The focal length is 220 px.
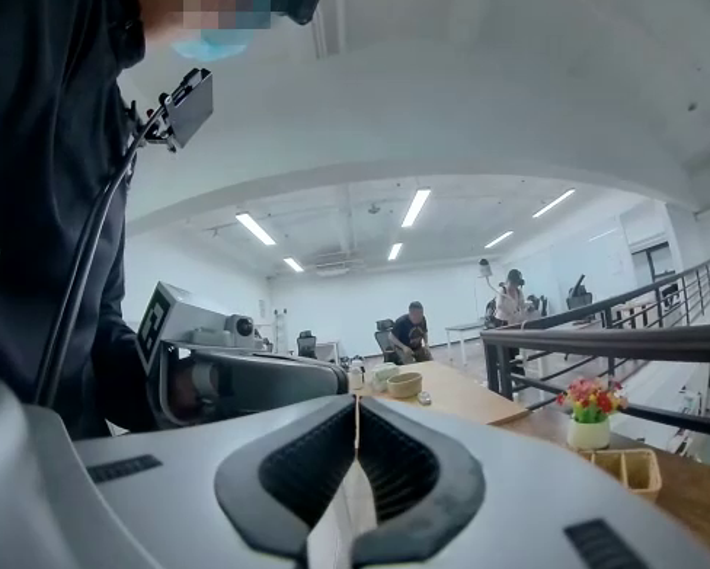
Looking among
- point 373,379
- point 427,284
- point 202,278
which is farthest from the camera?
point 427,284

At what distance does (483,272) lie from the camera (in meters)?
1.305

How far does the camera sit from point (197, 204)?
1.374 metres

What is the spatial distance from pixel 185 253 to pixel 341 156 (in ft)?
12.409

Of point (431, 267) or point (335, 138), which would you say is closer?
point (335, 138)

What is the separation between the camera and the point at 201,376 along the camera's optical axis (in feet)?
0.483

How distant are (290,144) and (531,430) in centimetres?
198.7

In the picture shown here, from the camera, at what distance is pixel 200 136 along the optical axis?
4.645 ft

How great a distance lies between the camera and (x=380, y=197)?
4373mm

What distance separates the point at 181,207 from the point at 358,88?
1652mm

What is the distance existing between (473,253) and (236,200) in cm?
654.2

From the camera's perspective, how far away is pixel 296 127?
1379mm

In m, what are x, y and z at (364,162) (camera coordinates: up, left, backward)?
(0.798, -0.059, -1.330)

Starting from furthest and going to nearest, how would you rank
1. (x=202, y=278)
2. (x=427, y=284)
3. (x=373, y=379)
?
(x=427, y=284) → (x=202, y=278) → (x=373, y=379)

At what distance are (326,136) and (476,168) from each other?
114.4 centimetres

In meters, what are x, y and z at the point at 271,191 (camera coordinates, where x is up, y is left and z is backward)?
(0.661, 0.593, -1.444)

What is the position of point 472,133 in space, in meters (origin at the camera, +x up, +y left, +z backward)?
(1.157, -0.880, -1.361)

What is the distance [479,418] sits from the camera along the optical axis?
2.336 feet

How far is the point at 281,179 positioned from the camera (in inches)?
53.08

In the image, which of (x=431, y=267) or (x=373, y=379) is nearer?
(x=373, y=379)

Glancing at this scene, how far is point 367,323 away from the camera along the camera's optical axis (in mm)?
6137

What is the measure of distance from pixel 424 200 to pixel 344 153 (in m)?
2.275

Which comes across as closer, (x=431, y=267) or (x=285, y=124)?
(x=285, y=124)
